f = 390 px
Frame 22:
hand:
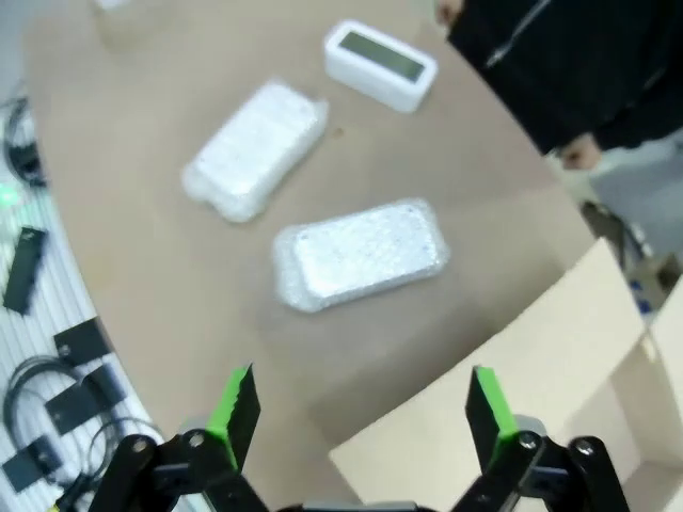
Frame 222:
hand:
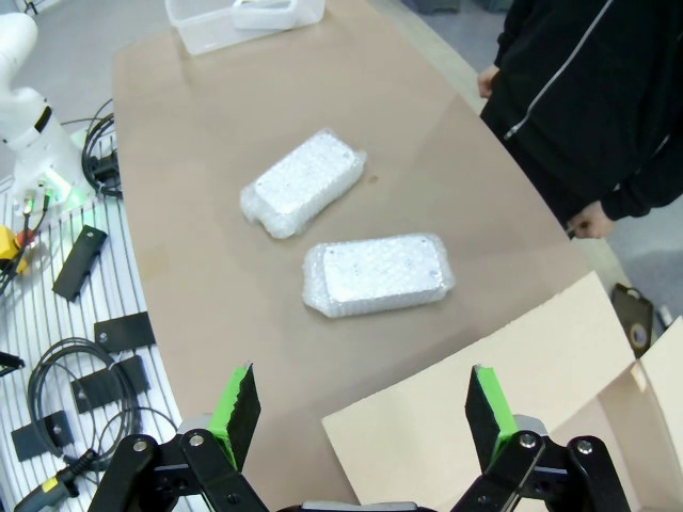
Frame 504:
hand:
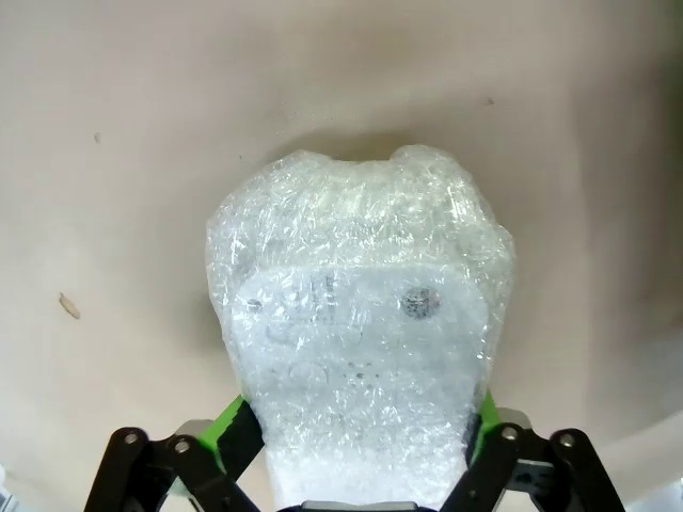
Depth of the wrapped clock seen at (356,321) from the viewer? I'd estimate 9.7 centimetres.
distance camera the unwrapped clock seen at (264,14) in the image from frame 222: Approximately 63.0 centimetres.
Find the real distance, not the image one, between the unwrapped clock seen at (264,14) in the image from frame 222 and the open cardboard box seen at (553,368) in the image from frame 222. About 74.9 centimetres apart.
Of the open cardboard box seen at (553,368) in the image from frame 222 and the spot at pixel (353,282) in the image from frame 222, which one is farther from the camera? Probably the spot at pixel (353,282) in the image from frame 222.
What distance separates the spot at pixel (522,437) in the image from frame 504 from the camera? I'd say 9.5 centimetres.
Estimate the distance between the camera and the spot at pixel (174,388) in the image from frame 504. The camera is 19.0 centimetres from the spot at pixel (174,388) in the image from frame 504.
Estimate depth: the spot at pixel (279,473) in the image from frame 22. The spot at pixel (279,473) in the image from frame 22 sits about 36.8 centimetres away.
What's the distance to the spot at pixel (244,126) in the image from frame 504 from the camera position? Its depth is about 12.4 centimetres.
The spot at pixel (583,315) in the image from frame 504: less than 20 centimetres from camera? yes
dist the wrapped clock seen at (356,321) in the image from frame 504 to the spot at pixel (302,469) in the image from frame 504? About 6.9 centimetres apart.
